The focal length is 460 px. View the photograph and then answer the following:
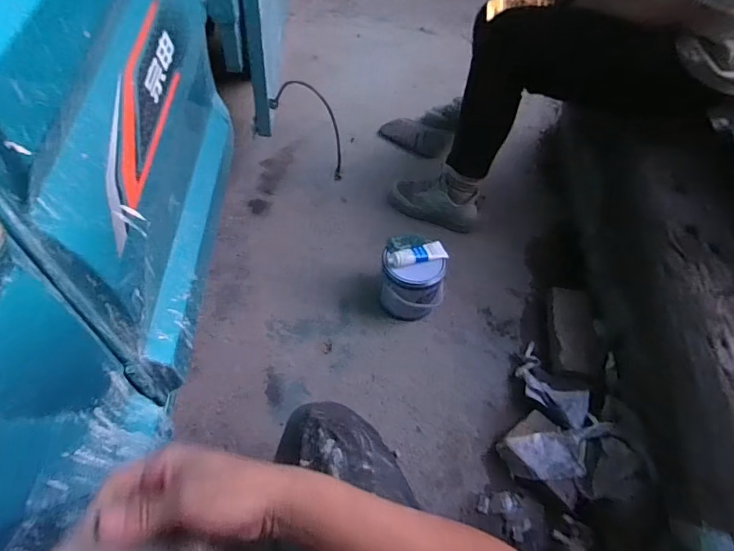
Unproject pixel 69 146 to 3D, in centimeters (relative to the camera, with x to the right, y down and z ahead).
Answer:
(-32.2, -14.0, 46.6)

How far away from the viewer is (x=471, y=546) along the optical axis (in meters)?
0.396

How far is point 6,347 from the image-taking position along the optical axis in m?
0.374

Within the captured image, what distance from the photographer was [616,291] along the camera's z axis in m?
1.187

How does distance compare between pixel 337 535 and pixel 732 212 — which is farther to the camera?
pixel 732 212

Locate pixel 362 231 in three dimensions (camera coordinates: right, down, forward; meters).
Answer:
(-0.019, -0.141, 1.460)

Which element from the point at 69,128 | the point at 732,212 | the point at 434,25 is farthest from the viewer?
the point at 434,25

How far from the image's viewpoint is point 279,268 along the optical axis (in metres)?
1.331

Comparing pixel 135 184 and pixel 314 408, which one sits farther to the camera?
pixel 314 408

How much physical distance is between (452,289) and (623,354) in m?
0.427

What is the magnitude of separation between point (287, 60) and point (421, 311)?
4.229 ft

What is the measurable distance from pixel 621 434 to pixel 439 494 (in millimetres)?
376

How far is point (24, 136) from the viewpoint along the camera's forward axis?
1.190ft

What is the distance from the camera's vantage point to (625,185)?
127.6 centimetres

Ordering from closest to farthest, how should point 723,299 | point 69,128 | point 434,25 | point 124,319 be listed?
point 69,128 < point 124,319 < point 723,299 < point 434,25

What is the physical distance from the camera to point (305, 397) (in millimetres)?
1095

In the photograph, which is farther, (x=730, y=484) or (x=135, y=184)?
(x=730, y=484)

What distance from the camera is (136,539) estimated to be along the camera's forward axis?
32.0cm

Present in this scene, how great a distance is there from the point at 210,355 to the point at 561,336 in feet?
2.909

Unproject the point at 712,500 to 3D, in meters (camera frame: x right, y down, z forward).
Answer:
(0.537, 0.353, 0.784)

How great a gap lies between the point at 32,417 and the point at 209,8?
3.279 ft

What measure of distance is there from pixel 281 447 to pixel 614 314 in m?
0.848

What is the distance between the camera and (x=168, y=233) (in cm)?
74.5
